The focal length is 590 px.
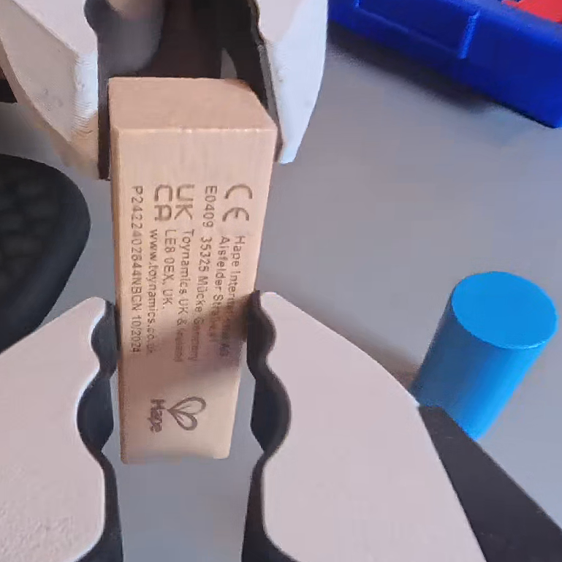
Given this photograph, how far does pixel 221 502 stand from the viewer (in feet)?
0.655

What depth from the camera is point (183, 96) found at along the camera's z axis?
4.54 inches

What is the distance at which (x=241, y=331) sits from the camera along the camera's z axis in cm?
13.3

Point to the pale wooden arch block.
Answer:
[181,292]

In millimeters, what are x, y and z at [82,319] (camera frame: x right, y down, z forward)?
(-40, 8, 111)

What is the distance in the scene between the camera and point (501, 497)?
81 mm

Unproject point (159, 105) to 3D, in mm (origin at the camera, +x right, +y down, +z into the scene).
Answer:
(-24, -32, 110)

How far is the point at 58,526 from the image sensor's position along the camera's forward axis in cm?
6.7

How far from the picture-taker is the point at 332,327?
254 millimetres

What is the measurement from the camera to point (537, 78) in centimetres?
32.5

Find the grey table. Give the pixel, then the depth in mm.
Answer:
(545,199), 312 mm

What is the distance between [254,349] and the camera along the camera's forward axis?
0.121 meters
